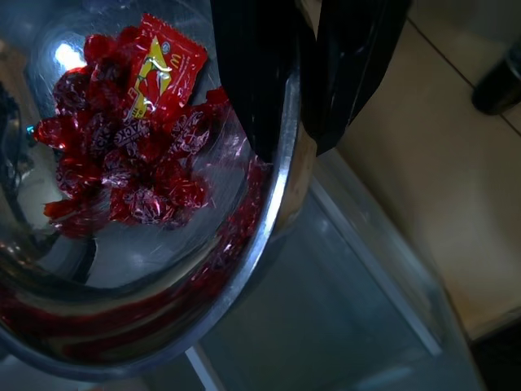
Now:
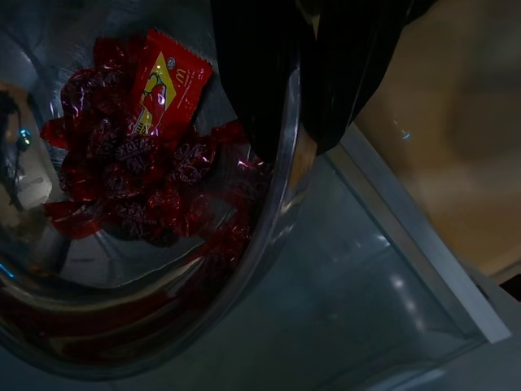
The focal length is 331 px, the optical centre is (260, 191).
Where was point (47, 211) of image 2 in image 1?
moved
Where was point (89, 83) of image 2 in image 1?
moved
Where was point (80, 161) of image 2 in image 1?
moved
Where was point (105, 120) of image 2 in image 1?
moved
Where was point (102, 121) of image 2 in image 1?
moved
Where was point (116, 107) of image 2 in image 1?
moved
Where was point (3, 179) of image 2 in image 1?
moved
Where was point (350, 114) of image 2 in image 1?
on the gripper
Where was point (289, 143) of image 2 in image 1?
moved
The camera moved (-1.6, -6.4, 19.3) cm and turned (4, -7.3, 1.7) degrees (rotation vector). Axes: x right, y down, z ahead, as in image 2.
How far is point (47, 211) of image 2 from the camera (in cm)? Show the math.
In image 1: it moved, so can't triangulate
Depth ≈ 15.9 cm
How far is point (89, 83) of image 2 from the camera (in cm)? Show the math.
In image 1: it moved, so can't triangulate
Depth ≈ 15.1 cm
